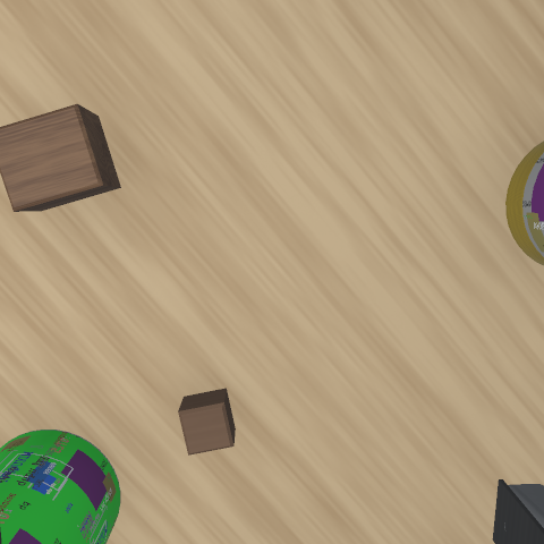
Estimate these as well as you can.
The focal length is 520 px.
**Question:** Camera distance of the block at (x=206, y=422), in inches?
**Answer:** About 8.8 inches.

**Question:** does the gripper need to shift left to line up with the block at (x=53, y=159)
**Answer:** Yes.

**Question:** Is the block at (x=53, y=159) higher or lower than the gripper's aim point in the wrist camera, and by what distance, in inches?
**Answer:** Up by 2.5 inches.

**Question:** How much more forward travel do the fingers need to be level with the block at (x=53, y=159), in inches?
**Answer:** About 4.9 inches.

**Question:** Fingers closer to pixel (x=34, y=542) or pixel (x=172, y=464)?
**Answer:** Pixel (x=34, y=542).

